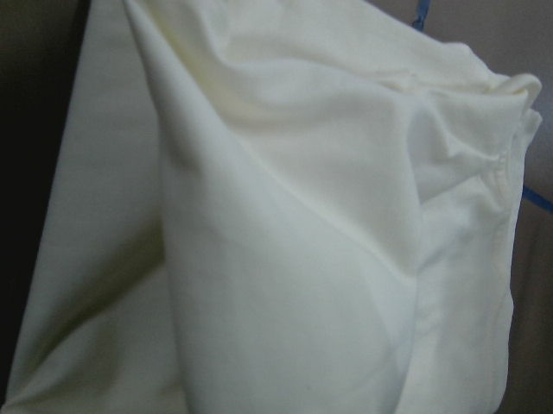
Work out how far the spot at pixel x=2, y=34 is from the camera's viewpoint. Give it in m. Tell me briefly. -> 0.128 meters, roughly.
Work out how far the spot at pixel x=97, y=114 is from the camera's viewpoint. Give it in m. Tell me briefly. -> 0.145 meters, roughly.
Work out how far the spot at pixel x=121, y=89 is from the camera's viewpoint. Give it in m. Tell me briefly. -> 0.149 meters, roughly.
Work out how far the spot at pixel x=539, y=177 is from the camera's viewpoint. Give it in m. Tell me briefly. -> 0.361 meters, roughly.
Work out how far the spot at pixel x=130, y=225 is from the camera's viewpoint. Give it in m. Tell me briefly. -> 0.156 meters, roughly.
Work out how far the spot at pixel x=68, y=121 is from the camera's viewpoint. Give it in m. Tell me briefly. -> 0.141 meters, roughly.
